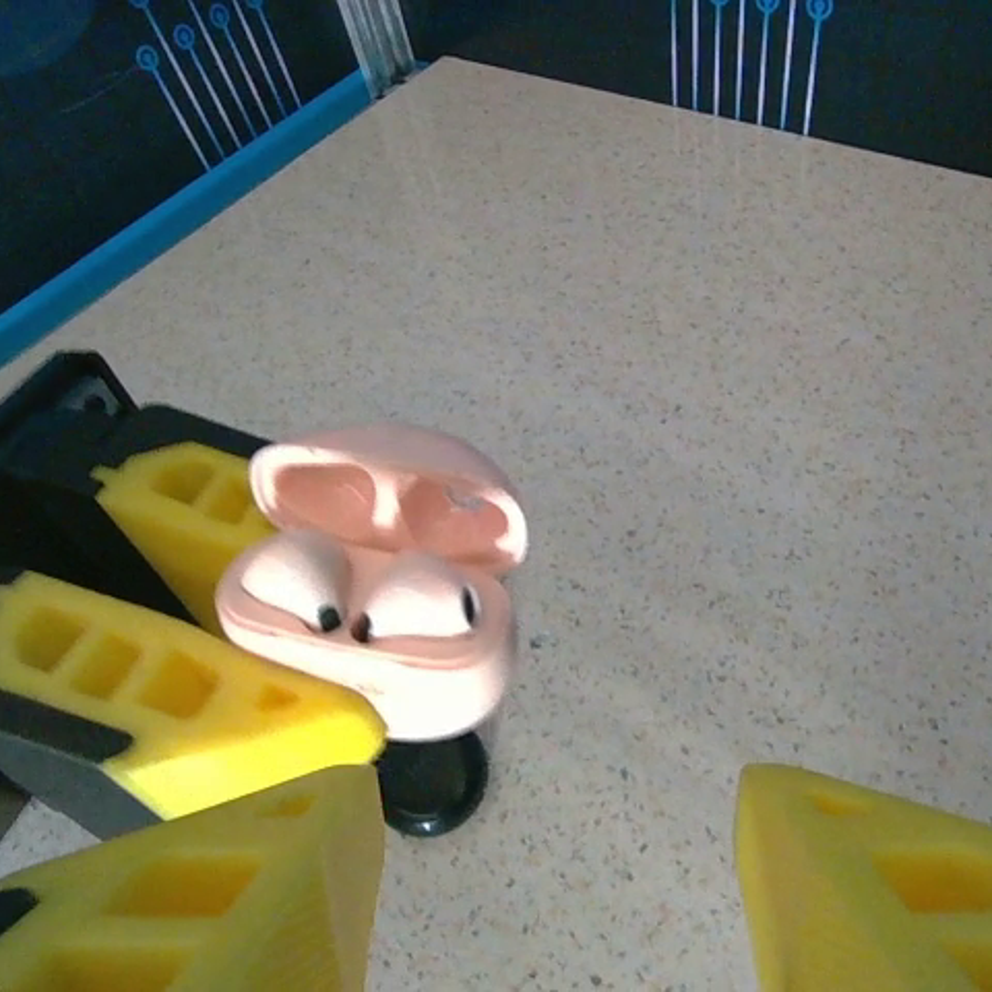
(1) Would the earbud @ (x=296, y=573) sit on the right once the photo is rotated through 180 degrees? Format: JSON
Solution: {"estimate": "yes"}
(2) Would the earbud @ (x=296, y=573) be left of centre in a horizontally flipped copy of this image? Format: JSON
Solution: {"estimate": "no"}
